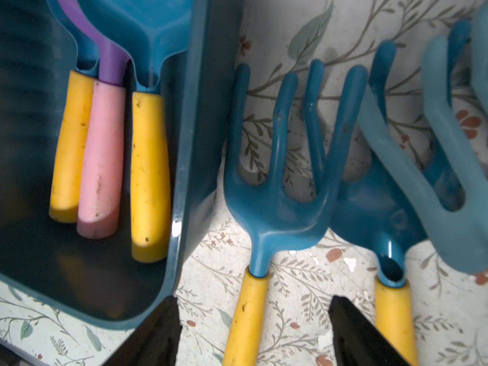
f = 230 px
If this image were mirrored top-to-bottom, would the yellow handle at x=244, y=338 then be to the right or left of the pink handle at x=99, y=202?
Right.

To move the view from the pink handle at x=99, y=202 over to the yellow handle at x=244, y=338, should the camera pan left or right?
Right.

